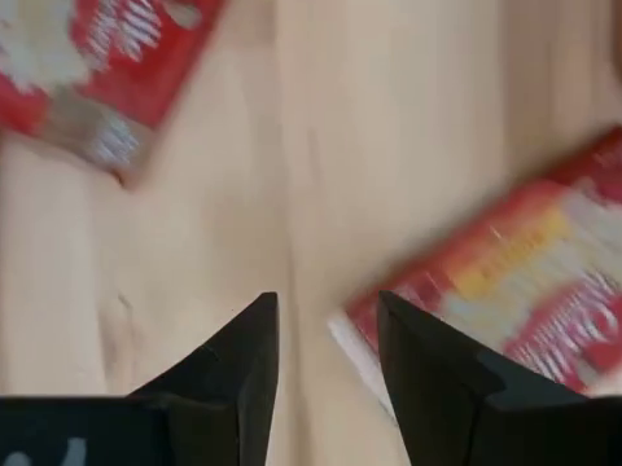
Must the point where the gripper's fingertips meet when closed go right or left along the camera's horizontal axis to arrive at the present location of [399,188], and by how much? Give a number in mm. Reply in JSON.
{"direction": "right", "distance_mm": 37}

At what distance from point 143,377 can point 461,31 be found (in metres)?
0.22

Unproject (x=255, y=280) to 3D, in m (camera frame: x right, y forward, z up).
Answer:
(-0.026, 0.196, -0.022)

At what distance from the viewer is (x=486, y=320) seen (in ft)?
0.66

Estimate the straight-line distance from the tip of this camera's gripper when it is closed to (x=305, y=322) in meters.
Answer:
0.09

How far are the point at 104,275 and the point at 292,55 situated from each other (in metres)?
0.13

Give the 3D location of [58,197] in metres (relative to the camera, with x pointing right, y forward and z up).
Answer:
(-0.112, 0.181, 0.016)

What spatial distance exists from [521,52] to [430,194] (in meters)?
0.08

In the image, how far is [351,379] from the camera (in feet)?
0.67

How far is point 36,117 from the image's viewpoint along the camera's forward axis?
16.8cm

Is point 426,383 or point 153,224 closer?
point 426,383

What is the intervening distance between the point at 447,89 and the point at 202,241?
5.43 inches

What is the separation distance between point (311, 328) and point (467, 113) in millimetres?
129

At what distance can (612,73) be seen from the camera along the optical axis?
21.7cm

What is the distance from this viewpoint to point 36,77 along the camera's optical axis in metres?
0.17

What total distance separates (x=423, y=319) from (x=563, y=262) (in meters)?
0.15

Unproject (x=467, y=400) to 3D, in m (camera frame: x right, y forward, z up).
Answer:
(0.023, 0.063, -0.025)

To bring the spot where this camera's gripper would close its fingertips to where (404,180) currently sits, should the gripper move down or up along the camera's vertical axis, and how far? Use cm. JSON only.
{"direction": "up", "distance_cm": 4.5}

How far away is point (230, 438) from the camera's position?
0.05 m

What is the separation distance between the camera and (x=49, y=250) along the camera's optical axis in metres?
0.18

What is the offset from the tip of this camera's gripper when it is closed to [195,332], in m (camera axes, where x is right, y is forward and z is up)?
(-0.060, 0.083, -0.027)

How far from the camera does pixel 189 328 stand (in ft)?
0.63

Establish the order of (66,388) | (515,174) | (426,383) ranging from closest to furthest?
(426,383)
(66,388)
(515,174)

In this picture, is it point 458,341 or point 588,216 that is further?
point 588,216

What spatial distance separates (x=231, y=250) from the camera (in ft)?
0.64

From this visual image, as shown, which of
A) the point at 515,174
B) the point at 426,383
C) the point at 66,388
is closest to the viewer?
the point at 426,383
